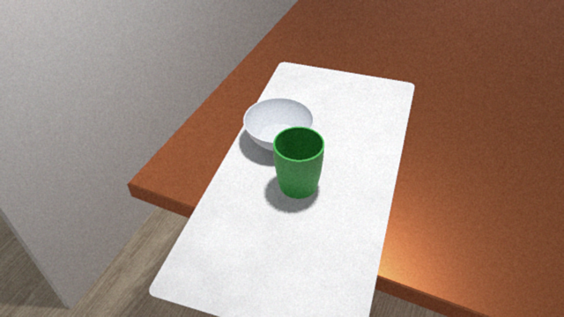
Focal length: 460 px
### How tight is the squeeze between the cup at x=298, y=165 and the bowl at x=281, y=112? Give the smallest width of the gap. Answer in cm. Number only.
1.0

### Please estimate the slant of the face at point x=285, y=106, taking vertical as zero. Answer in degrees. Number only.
25

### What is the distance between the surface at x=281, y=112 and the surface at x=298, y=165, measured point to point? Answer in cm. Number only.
16.6

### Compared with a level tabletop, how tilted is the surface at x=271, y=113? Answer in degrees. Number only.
57

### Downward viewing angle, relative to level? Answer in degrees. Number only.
45

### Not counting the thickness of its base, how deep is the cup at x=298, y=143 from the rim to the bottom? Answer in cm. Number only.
7.3

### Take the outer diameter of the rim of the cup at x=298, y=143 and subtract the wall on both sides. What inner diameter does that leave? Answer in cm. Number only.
5.9

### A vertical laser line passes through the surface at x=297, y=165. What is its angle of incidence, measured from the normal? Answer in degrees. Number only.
90

